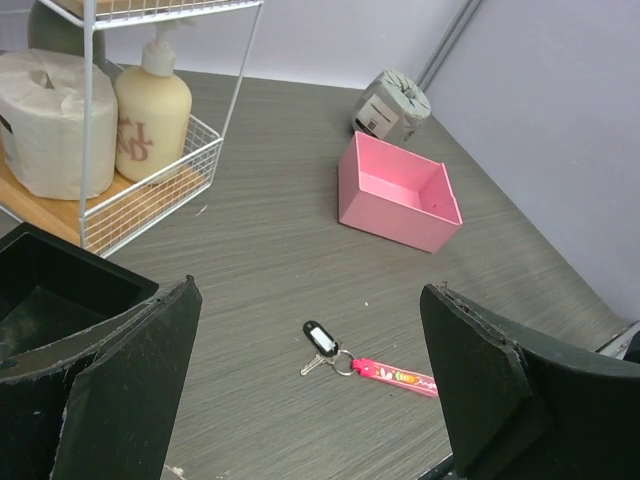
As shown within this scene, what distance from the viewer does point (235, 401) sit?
0.36 m

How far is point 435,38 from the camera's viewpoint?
93.2cm

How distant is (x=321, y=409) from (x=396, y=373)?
10.0cm

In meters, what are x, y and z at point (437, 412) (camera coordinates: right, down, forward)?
(0.131, 0.191, 0.438)

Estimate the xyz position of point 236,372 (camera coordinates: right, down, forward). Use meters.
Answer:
(-0.082, 0.126, 0.380)

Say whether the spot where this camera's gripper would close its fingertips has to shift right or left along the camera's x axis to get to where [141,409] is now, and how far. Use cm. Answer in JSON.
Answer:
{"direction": "left", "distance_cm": 4.2}

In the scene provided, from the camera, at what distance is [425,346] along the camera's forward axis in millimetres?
493

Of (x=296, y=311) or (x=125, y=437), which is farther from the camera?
(x=296, y=311)

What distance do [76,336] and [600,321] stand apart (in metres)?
0.82

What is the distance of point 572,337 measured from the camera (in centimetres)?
62.4

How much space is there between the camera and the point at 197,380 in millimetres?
361

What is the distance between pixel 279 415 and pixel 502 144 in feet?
2.55

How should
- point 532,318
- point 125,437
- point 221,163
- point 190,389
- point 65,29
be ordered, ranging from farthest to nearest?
1. point 532,318
2. point 221,163
3. point 65,29
4. point 190,389
5. point 125,437

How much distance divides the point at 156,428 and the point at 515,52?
3.185ft

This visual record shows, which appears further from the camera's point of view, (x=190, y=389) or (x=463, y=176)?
(x=463, y=176)

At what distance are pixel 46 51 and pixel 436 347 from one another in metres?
0.46

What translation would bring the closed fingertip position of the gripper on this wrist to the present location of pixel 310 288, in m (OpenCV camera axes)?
(-0.009, 0.038, 0.332)

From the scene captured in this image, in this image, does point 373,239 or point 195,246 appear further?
point 373,239

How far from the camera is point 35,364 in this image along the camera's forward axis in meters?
0.07

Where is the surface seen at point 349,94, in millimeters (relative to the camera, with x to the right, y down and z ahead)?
(63, -327, 869)

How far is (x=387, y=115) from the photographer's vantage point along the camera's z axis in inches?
27.05

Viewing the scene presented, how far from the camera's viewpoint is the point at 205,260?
1.471ft

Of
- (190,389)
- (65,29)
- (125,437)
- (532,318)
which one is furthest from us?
(532,318)

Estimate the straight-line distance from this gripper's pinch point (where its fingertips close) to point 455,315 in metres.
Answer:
0.06

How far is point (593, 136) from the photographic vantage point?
732 millimetres

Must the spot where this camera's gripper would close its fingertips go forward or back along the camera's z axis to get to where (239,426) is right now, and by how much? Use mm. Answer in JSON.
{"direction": "forward", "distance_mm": 200}

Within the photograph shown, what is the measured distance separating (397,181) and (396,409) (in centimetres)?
39.9
